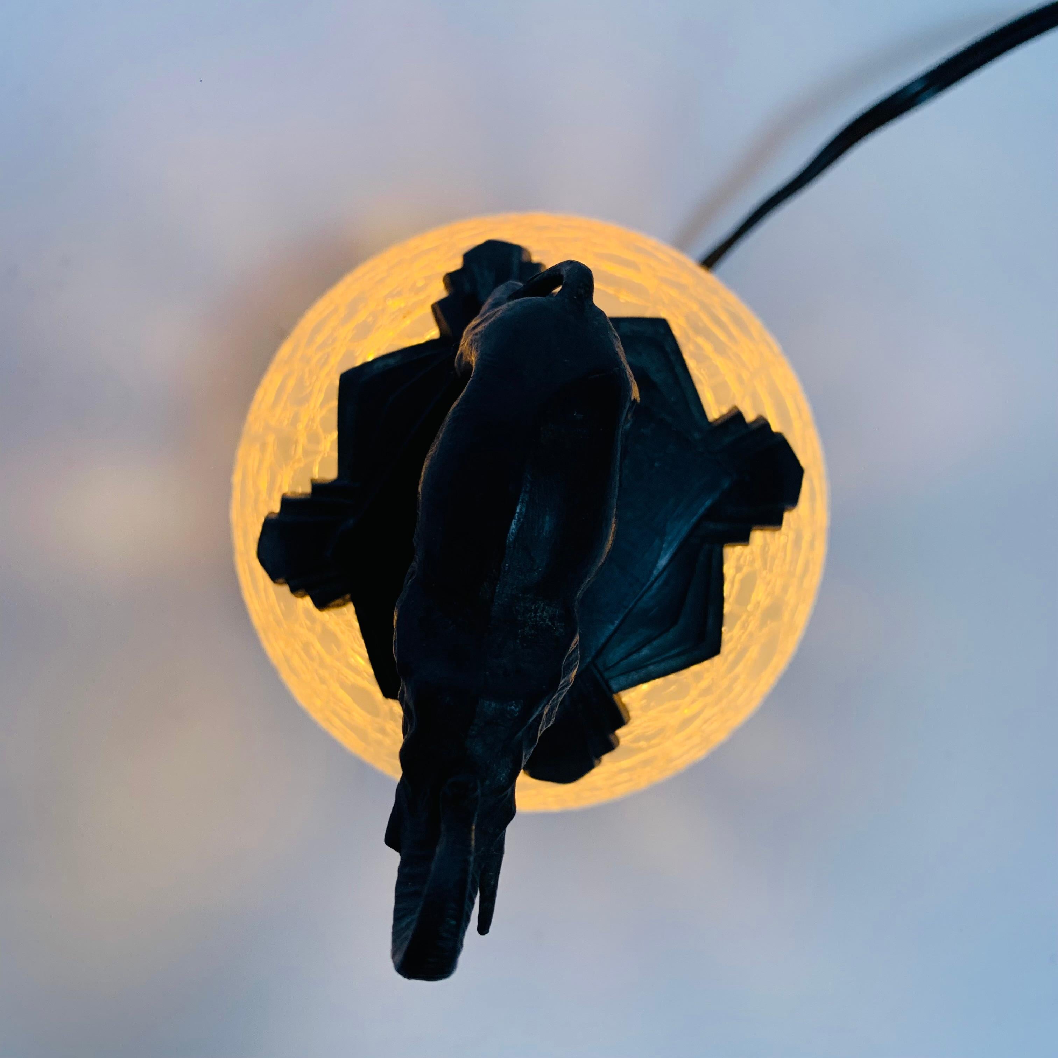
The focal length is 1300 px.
width across the illuminated glass globe = 8 inches
the silhouetted sculpture at (522, 554) length estimate = 7 inches
the silhouetted sculpture at (522, 554) to the illuminated glass globe at (409, 319) straight line = 6 inches
the illuminated glass globe vs the silhouetted sculpture at (522, 554) nearer = the silhouetted sculpture
